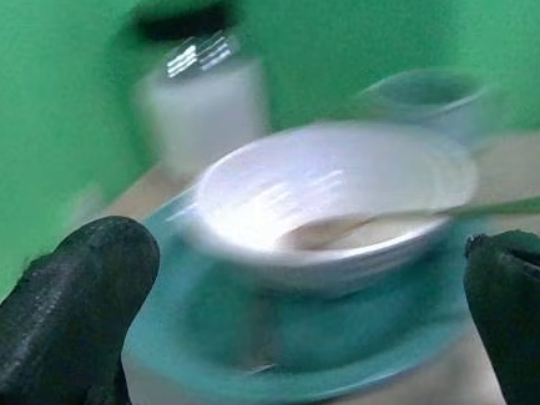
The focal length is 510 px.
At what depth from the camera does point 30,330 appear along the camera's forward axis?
6.3cm

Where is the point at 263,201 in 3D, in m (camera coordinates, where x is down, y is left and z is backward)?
(-0.001, 0.004, -0.329)

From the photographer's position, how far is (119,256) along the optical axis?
0.083 meters

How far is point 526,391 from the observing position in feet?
0.263

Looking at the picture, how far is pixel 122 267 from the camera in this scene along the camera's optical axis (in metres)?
0.083

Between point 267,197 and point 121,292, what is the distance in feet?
0.824

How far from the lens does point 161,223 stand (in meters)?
0.335

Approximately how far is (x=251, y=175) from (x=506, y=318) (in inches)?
10.22

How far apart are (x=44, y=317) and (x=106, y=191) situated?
47.0 centimetres

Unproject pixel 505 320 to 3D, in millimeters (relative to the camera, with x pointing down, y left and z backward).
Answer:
(20, -40, -85)

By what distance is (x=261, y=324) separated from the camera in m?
0.277

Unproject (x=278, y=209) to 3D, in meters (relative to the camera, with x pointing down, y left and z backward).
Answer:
(0.005, -0.005, -0.328)

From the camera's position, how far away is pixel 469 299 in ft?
0.325

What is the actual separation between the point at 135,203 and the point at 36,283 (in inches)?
16.66

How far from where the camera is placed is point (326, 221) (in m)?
0.322

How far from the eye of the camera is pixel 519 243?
0.087 metres

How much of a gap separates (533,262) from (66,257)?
0.239 feet
